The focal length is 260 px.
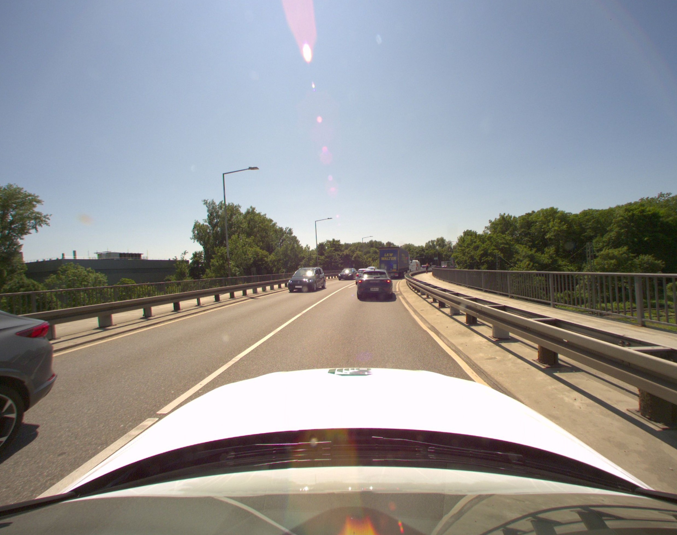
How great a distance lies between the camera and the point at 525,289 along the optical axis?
860 centimetres

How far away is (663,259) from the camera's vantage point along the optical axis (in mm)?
58237

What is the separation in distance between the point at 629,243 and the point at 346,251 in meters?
64.9

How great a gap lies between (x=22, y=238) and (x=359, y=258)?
9224 centimetres

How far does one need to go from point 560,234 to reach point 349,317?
289 feet

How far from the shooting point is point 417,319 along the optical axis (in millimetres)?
7488

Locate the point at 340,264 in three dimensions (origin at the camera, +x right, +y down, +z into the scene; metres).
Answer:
(0.40, -0.76, 61.95)

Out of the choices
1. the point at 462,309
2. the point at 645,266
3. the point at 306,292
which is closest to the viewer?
the point at 462,309

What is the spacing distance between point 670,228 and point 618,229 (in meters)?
11.6

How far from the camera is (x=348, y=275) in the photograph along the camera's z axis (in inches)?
1286

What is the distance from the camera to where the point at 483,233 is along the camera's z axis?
7236 cm

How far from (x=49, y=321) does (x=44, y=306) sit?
25 centimetres

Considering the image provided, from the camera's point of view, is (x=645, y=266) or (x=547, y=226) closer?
(x=645, y=266)

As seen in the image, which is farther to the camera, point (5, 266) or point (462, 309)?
point (5, 266)

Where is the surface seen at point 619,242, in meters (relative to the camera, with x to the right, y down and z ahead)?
(66.14, -5.93, 60.66)

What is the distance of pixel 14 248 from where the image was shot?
2902 inches

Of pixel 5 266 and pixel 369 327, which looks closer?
pixel 369 327

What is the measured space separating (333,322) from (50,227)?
106395mm

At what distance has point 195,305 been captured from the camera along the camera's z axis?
1186cm

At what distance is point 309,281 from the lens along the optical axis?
17.9 meters

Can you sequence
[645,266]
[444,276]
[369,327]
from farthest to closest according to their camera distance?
1. [645,266]
2. [444,276]
3. [369,327]

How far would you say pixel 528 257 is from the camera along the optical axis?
203ft

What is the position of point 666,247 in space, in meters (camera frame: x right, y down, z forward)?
(74.97, -4.64, 58.52)
